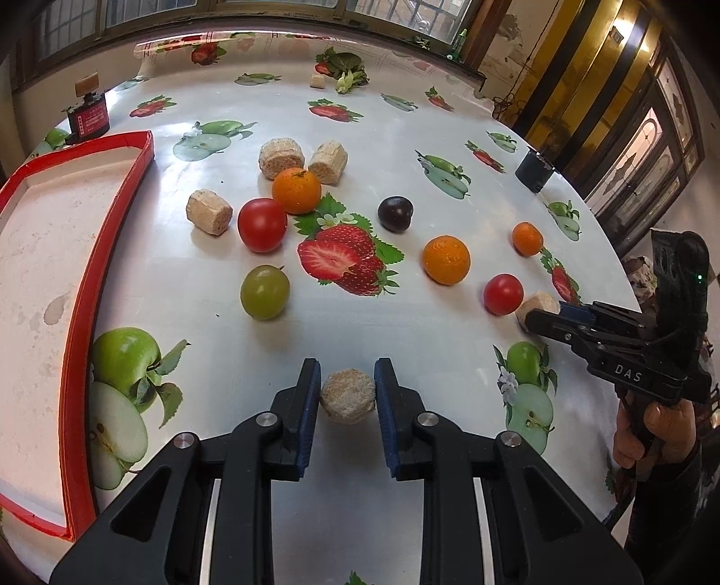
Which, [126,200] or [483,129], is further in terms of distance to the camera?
[483,129]

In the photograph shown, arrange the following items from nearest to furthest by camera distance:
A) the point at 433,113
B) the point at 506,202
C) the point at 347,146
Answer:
the point at 347,146 < the point at 506,202 < the point at 433,113

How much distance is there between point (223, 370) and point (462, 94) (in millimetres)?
775

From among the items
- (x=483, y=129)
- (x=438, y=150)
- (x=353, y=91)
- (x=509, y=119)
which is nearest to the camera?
(x=438, y=150)

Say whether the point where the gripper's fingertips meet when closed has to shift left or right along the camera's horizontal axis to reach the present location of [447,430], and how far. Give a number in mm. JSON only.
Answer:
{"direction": "right", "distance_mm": 31}

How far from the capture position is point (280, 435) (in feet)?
0.25

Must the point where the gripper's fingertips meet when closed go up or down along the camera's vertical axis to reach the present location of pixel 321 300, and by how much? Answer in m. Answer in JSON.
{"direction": "up", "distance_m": 0.032}

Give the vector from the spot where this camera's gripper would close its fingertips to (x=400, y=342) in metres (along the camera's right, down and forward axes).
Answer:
(0.032, -0.007, 0.028)

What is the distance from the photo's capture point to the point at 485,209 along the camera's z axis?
10.92 inches

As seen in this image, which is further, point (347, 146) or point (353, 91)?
point (353, 91)

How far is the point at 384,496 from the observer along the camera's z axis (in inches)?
4.31

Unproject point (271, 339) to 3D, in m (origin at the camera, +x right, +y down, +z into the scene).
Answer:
(-0.039, 0.023, 0.140)

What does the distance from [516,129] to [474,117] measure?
94.5cm

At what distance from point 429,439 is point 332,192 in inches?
7.65

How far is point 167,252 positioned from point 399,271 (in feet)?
0.51

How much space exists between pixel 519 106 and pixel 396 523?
173.4 centimetres

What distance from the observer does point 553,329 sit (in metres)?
0.16

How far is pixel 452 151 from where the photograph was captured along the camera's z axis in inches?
13.65

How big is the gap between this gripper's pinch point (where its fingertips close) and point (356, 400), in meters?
0.03

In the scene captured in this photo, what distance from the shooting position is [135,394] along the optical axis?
4.03 inches

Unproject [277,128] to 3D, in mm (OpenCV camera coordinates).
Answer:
(-75, -183, 259)

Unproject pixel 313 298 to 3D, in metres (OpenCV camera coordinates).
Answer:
(-0.019, 0.002, 0.160)

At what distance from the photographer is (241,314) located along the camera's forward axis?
5.62 inches

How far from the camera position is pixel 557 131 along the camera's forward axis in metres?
0.93

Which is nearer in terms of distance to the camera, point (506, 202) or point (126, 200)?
point (126, 200)

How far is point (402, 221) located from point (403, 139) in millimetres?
197

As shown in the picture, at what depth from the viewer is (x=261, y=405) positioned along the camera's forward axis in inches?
4.76
